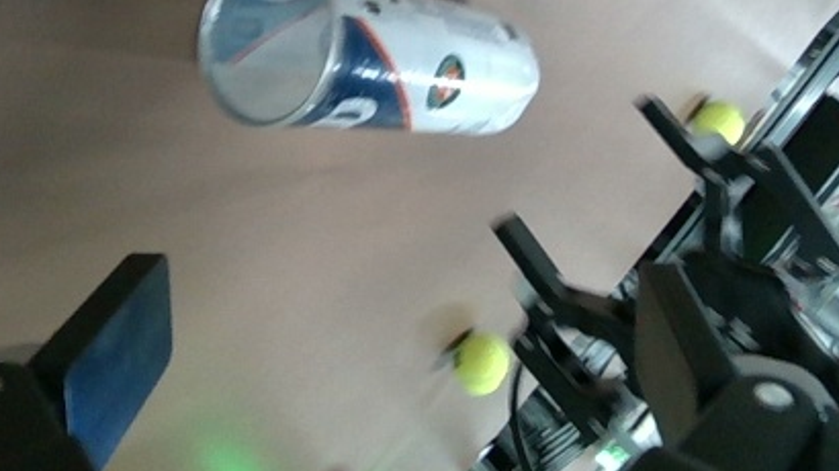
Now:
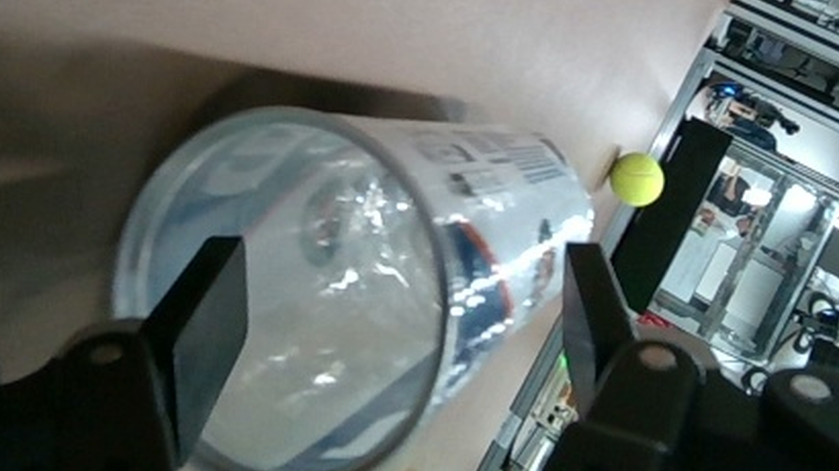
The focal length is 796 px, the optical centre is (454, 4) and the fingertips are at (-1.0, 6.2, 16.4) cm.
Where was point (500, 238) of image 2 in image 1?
[398, 50]
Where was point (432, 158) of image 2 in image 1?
out of view
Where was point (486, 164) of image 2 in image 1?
[409, 9]
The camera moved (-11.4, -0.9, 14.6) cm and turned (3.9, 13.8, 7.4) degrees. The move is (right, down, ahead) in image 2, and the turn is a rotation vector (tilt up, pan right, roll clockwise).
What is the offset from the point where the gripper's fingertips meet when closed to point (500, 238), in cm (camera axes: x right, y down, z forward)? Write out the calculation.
Match in image 1: (398, 50)
Lens distortion: small
Corrected for the turn = (398, 50) rotated by (-3.9, -13.8, -7.4) degrees = (208, 128)
Parallax in x = 208 - 500 = -292 px
Pixels from centre = 208 - 454 = -246 px
Depth = (focal length * move right - pixels from centre * move ahead) / parallax = (796 * (-11.4) - (-246) * 14.6) / (-292) = (-9074.4 - (-3591.6)) / (-292) = -5482.8 / (-292) = 18.8 cm
Right of the camera = (x - centre x) * depth / focal length = (500 - 454) * 18.8 / 796 = 1.1 cm
Down from the camera = (y - centre y) * depth / focal length = (238 - 4) * 18.8 / 796 = 5.5 cm
From the fingertips = (right, down, depth) - fingertips = (1.1, 5.5, 18.8) - (-1.0, 6.2, 16.4) = (2.1, -0.7, 2.4) cm
Would the fingertips close on that exact spot? no
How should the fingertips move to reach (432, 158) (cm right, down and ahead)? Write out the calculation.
Match in image 1: out of view, so can't triangulate
Depth by eye ≈ 18.6 cm
Right of the camera = (x - centre x) * depth / focal length = (432 - 454) * 18.6 / 796 = -0.5 cm
Down from the camera = (y - centre y) * depth / focal length = (158 - 4) * 18.6 / 796 = 3.6 cm
From the fingertips = (right, down, depth) - fingertips = (-0.5, 3.6, 18.6) - (-1.0, 6.2, 16.4) = (0.5, -2.6, 2.2) cm
Would the fingertips close on that exact spot? no
